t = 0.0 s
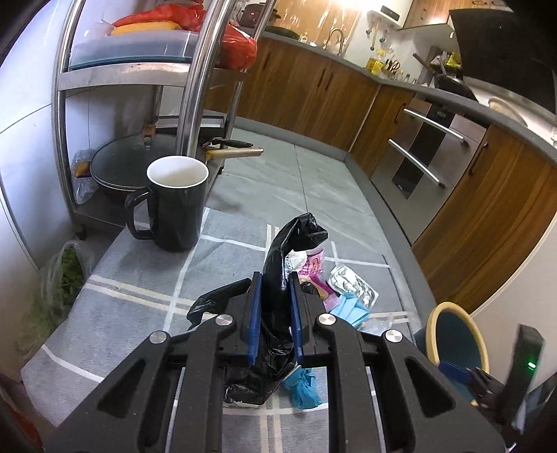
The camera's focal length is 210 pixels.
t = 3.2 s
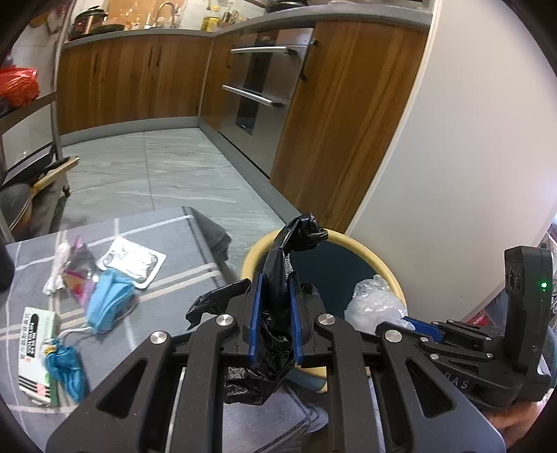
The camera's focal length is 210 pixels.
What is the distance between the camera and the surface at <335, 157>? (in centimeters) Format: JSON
{"result_cm": 54.0}
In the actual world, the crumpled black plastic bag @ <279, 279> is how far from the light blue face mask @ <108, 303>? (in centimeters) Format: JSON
{"result_cm": 22.1}
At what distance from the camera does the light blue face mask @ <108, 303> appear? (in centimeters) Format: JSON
{"result_cm": 18.3}
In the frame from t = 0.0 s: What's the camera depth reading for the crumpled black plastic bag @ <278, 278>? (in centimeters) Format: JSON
{"result_cm": 10.8}
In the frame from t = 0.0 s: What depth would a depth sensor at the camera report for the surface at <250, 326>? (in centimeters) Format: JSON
{"result_cm": 7.5}
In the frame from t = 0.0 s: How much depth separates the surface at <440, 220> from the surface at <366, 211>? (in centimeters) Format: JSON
{"result_cm": 47.6}
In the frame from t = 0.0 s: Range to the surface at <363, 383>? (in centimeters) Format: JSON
{"result_cm": 4.5}
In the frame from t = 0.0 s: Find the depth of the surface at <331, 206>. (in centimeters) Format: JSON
{"result_cm": 103.1}
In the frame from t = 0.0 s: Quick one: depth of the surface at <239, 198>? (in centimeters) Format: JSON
{"result_cm": 83.2}
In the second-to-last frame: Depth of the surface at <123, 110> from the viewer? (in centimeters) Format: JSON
{"result_cm": 51.0}
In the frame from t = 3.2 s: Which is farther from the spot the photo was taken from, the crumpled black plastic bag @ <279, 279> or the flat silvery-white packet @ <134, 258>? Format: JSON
{"result": "flat silvery-white packet"}
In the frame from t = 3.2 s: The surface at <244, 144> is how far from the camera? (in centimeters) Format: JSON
{"result_cm": 93.1}
